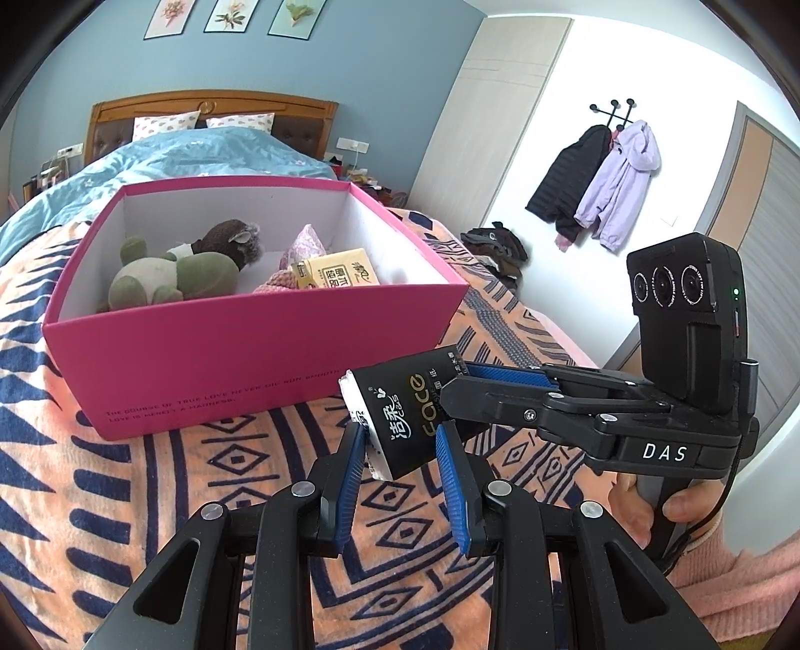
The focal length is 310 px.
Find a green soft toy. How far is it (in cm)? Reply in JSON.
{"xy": [169, 279], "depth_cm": 18.4}
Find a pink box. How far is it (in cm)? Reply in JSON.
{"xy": [249, 344], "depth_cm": 16.1}
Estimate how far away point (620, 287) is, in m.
1.20
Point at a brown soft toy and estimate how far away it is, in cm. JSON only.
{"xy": [234, 243], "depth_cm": 24.8}
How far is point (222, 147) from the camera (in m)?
1.08
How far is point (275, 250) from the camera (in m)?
0.37
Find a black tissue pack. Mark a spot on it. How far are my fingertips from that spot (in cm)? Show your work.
Where the fingertips would meet: pixel (401, 433), depth ~ 13.1 cm
Black tissue pack: pixel (400, 417), depth ~ 12.4 cm
Forward = object depth - fingertip depth = 12.4 - 13.1 = -0.7 cm
Right of the fingertips ~ -0.1 cm
Down from the fingertips ~ -0.8 cm
Straight-line distance = sqrt(forward**2 + right**2 + down**2) = sqrt((-0.7)**2 + (-0.1)**2 + (-0.8)**2) = 1.1 cm
